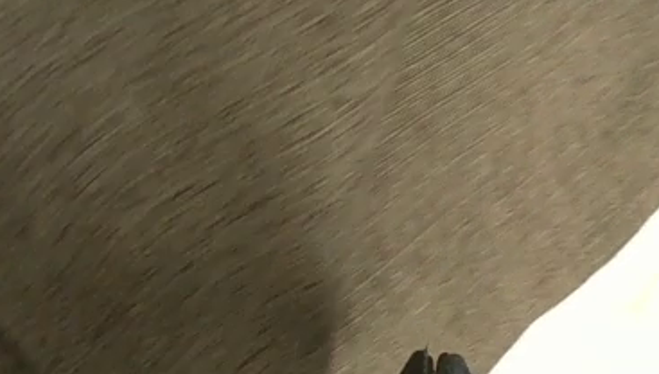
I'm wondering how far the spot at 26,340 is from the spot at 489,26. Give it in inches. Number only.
3.9

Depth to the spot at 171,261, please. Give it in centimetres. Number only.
13.2

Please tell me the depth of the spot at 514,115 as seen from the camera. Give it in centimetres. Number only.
16.6

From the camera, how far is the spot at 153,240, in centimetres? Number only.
13.0

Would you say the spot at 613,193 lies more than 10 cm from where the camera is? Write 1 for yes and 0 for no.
1

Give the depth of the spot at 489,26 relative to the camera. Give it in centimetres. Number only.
15.4

